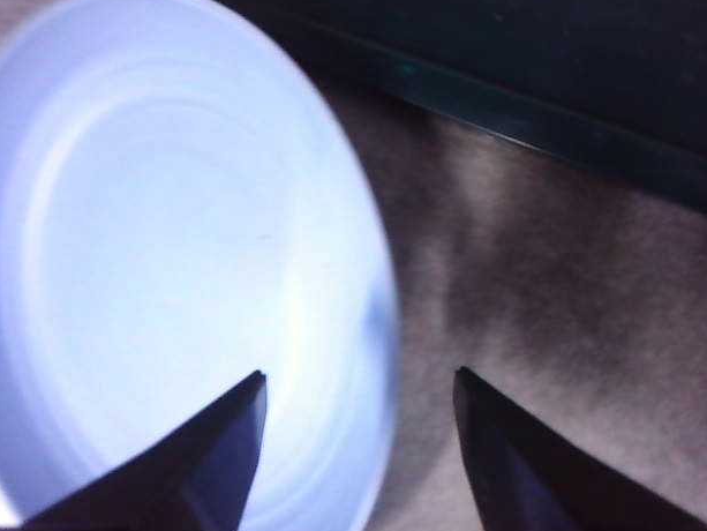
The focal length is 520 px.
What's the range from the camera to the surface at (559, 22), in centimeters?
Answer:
Approx. 11.7cm
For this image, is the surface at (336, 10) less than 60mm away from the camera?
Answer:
Nope
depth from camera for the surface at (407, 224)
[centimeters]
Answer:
Approx. 14.2cm
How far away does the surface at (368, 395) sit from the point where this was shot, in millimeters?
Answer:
Approx. 145mm
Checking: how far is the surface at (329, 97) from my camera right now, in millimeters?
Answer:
Approx. 148mm
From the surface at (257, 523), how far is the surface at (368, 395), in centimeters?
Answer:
Approx. 6.4cm
